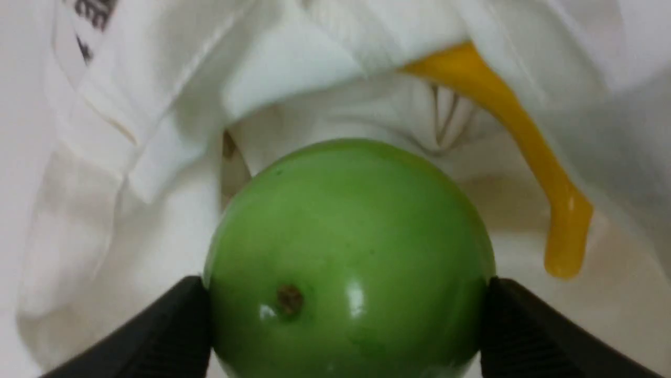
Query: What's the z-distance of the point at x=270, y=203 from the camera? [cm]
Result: Depth: 10.5 cm.
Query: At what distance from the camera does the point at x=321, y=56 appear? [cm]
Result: 13.3 cm from the camera.
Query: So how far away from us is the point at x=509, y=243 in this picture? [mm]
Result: The camera is 207 mm from the point at x=509, y=243.
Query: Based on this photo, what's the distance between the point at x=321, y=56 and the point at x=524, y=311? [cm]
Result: Roughly 8.4 cm in a straight line.
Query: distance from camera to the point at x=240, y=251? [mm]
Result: The point at x=240, y=251 sits about 104 mm away.
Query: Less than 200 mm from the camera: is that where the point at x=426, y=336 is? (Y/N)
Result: Y
